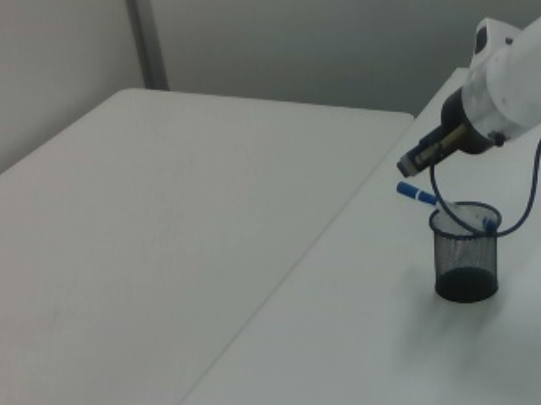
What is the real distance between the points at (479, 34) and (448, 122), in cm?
9.8
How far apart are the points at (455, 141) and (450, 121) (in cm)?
2.4
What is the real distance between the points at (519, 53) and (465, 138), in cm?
14.1
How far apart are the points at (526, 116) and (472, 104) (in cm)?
6.3
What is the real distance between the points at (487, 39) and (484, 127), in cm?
9.3
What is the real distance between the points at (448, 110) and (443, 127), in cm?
2.0
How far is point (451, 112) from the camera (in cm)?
112.4
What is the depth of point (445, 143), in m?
1.152
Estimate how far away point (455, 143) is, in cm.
114.2
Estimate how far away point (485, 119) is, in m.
1.078
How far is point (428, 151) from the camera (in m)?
1.161
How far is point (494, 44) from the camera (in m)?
1.085
